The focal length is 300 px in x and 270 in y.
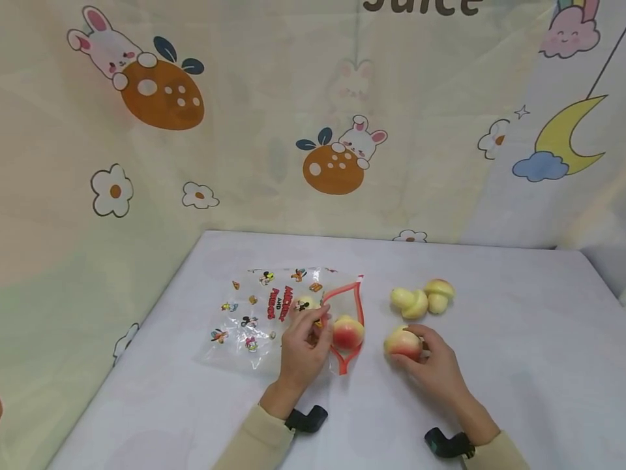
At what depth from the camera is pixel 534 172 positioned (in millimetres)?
588

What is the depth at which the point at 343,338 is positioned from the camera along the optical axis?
52.3 cm

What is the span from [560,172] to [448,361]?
0.491m

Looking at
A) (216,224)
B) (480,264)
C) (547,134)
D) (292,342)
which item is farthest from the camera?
(216,224)

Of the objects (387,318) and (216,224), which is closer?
(387,318)

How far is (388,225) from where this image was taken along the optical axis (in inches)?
29.68

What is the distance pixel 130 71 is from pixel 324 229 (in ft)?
1.657

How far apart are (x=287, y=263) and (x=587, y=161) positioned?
27.33 inches

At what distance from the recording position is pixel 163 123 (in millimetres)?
600

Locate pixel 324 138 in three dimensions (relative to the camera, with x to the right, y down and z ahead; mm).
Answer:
(23, -214, 606)

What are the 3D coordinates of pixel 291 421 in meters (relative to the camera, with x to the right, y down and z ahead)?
(-0.031, 0.303, 0.454)

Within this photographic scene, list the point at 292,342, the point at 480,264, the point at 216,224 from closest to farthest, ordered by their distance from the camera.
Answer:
1. the point at 292,342
2. the point at 480,264
3. the point at 216,224

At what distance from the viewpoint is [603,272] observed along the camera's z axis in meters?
0.651

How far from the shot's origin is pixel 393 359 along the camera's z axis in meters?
0.497

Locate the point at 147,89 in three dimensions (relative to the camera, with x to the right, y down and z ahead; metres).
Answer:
(-0.277, -0.275, 0.555)

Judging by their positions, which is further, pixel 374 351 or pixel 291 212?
pixel 291 212

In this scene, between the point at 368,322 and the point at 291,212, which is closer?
the point at 368,322

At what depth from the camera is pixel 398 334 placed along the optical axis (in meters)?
0.524

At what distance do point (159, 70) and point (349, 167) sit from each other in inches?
14.57

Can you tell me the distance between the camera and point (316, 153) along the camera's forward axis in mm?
637

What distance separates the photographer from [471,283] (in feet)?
2.099

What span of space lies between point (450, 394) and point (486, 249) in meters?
0.486

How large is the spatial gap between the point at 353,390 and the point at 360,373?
0.033 meters
